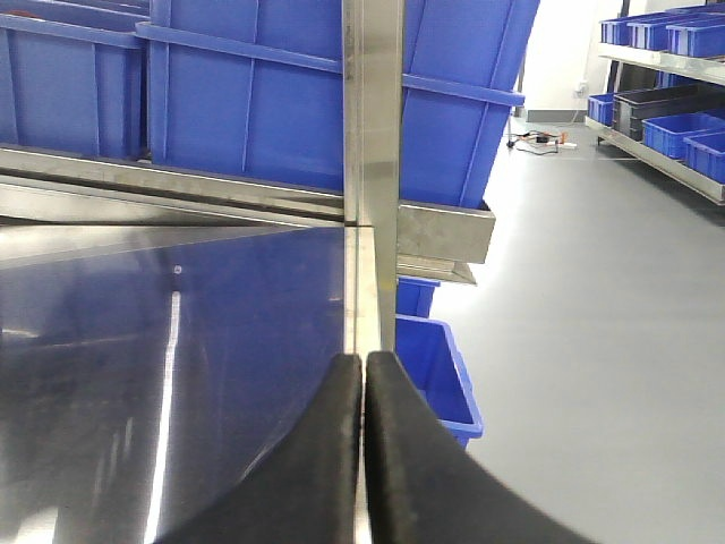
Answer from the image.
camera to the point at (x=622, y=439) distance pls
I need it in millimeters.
1483

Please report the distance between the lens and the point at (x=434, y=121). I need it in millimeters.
718

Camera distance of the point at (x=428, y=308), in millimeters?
1449

